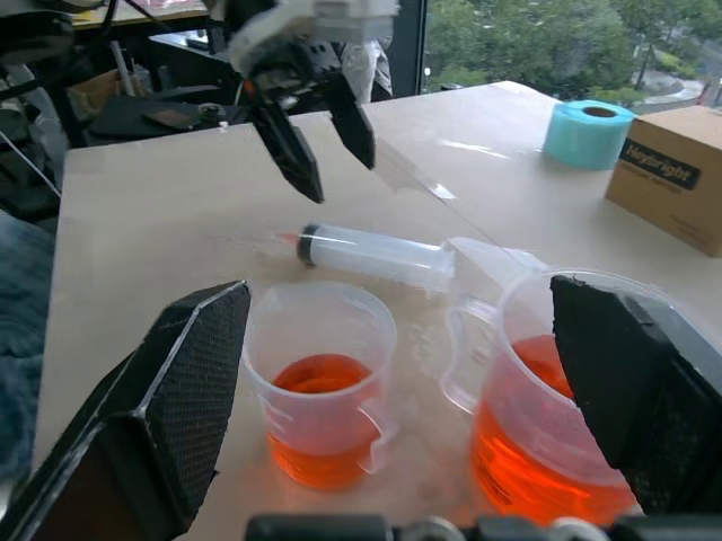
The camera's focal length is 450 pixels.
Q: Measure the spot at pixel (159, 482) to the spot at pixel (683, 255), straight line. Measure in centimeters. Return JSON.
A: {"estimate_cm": 45.9}
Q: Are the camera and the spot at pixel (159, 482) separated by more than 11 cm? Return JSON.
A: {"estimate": false}
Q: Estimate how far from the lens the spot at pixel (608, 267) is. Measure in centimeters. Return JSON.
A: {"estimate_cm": 37.8}
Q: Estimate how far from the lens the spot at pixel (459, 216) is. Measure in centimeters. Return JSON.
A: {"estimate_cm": 44.8}
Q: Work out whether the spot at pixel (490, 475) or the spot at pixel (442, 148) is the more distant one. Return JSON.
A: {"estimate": "spot at pixel (442, 148)"}
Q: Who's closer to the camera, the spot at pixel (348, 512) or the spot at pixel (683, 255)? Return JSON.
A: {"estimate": "spot at pixel (348, 512)"}
